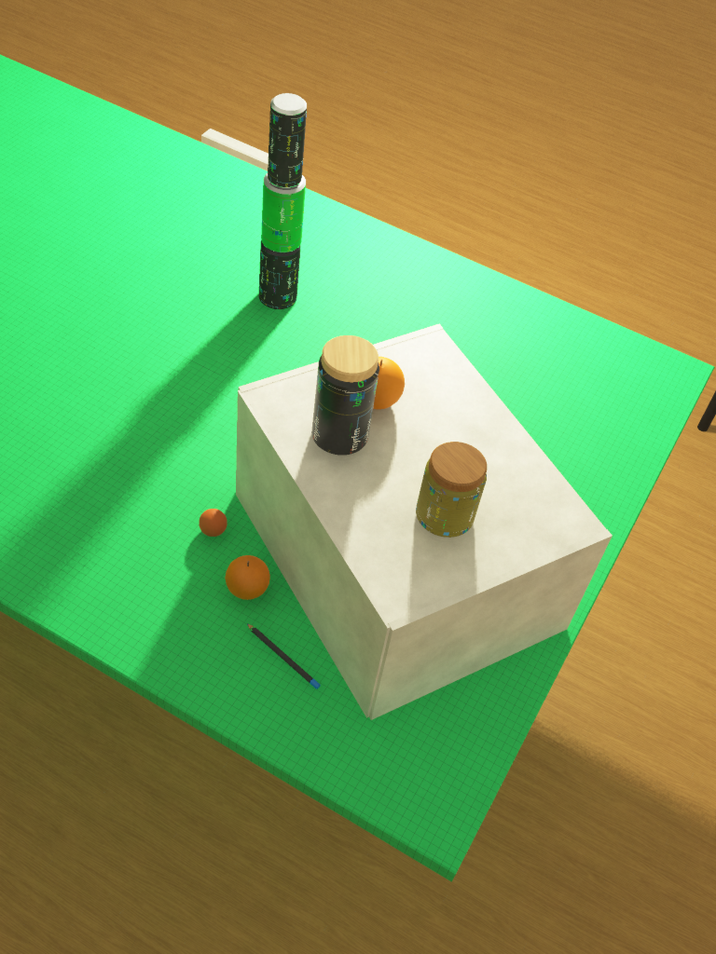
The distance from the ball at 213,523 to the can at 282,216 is 0.51 metres.
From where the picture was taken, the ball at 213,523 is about 1.49 metres away.
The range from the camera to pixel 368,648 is 1.27 metres.
